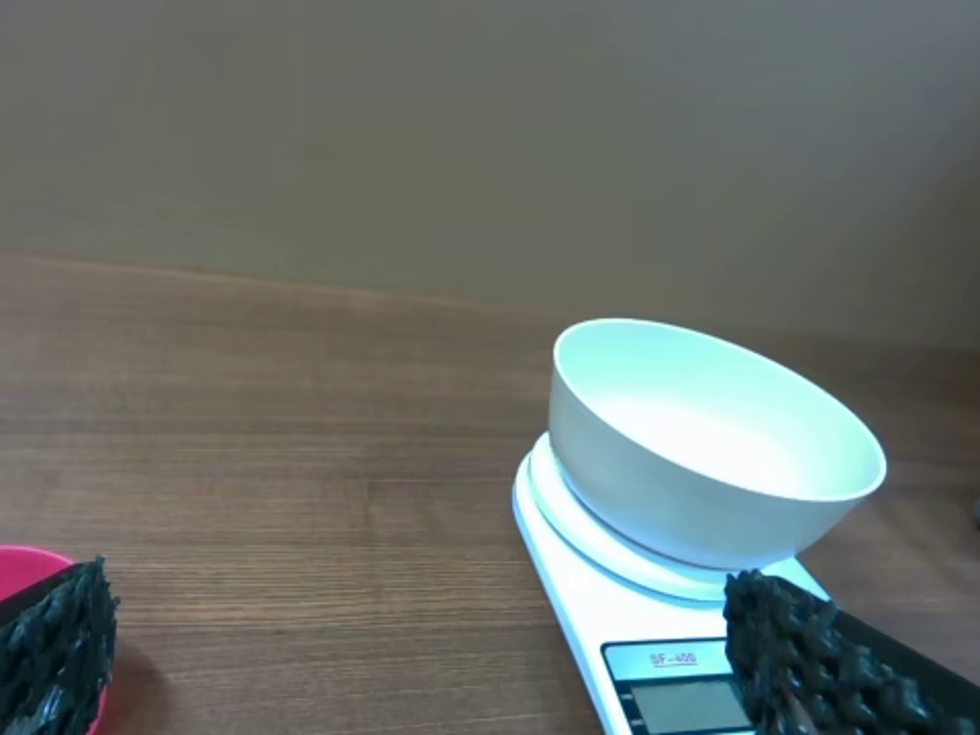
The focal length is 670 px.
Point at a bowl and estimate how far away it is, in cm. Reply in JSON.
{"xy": [701, 448], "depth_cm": 40.0}
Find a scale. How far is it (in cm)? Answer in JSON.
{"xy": [635, 601], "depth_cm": 31.0}
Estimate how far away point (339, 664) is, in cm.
27.7
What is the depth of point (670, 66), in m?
0.574
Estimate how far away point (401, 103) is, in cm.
54.7
